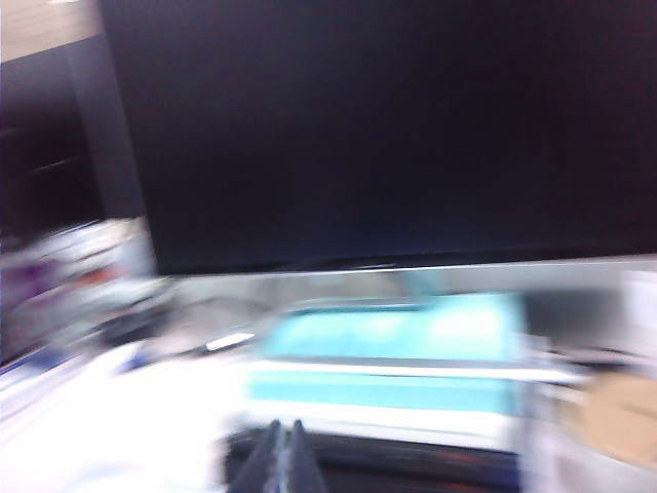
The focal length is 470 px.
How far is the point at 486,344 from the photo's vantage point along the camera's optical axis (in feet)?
1.432

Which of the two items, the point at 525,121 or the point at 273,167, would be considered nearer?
the point at 525,121

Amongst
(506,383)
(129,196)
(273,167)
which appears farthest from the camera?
(129,196)

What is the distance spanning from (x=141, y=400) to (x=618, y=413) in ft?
1.813

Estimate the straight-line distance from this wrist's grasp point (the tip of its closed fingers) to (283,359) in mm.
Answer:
373

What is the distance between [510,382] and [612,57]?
0.259 metres

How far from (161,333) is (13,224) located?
1.059 feet

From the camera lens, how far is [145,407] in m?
0.610

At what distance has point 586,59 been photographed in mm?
342

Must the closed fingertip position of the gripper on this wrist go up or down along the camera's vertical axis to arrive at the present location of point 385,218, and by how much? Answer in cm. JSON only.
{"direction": "up", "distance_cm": 6.1}

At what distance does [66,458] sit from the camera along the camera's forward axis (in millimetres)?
532

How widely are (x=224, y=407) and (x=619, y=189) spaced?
486mm

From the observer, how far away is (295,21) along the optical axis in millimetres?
390

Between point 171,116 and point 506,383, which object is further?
point 171,116

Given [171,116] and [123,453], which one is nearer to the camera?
[171,116]

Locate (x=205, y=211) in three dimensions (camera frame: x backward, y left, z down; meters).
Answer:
(-0.472, 0.130, -0.034)

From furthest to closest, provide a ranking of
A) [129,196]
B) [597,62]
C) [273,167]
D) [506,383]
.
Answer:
[129,196] > [273,167] > [506,383] > [597,62]

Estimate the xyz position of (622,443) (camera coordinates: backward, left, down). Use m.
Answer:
(-0.326, -0.201, 0.138)

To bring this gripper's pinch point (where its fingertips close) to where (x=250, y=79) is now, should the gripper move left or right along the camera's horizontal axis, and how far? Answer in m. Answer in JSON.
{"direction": "left", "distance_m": 0.065}

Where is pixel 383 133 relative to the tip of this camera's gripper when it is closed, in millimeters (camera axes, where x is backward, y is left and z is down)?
(-301, -51, -132)

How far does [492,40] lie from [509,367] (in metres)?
0.261

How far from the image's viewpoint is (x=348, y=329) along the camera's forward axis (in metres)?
0.510

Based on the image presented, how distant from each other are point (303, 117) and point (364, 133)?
0.057m

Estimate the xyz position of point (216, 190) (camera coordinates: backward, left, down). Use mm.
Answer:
(-461, 117, -54)

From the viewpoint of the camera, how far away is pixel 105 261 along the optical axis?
89.9 cm

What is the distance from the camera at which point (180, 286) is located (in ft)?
2.445

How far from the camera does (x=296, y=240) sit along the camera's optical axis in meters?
0.452
